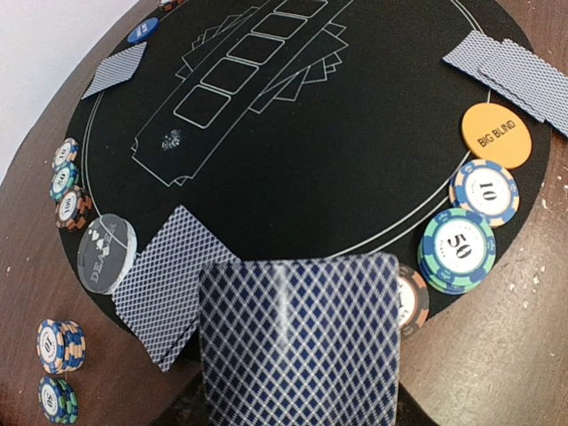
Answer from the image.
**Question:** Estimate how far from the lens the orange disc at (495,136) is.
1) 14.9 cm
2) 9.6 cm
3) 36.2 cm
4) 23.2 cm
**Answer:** 1

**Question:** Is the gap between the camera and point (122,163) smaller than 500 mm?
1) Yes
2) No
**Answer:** 1

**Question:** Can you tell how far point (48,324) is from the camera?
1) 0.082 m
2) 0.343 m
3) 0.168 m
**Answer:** 3

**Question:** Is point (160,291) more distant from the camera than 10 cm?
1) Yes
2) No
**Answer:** 1

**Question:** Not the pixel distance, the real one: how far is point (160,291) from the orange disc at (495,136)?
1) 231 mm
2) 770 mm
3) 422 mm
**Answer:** 1

